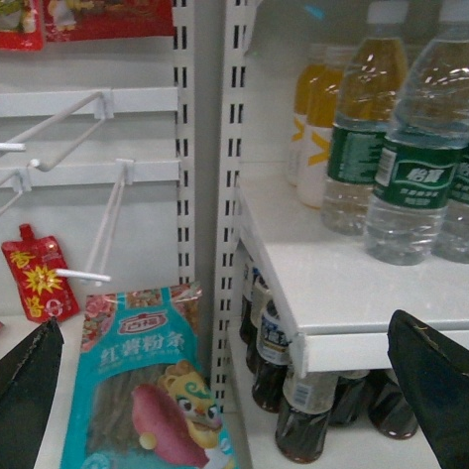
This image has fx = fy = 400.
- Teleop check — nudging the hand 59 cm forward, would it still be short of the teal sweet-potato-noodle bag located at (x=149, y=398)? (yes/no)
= No
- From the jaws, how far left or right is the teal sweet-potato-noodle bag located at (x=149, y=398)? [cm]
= left by 5.1
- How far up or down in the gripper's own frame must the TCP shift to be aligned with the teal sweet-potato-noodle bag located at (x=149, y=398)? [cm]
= down by 33.6
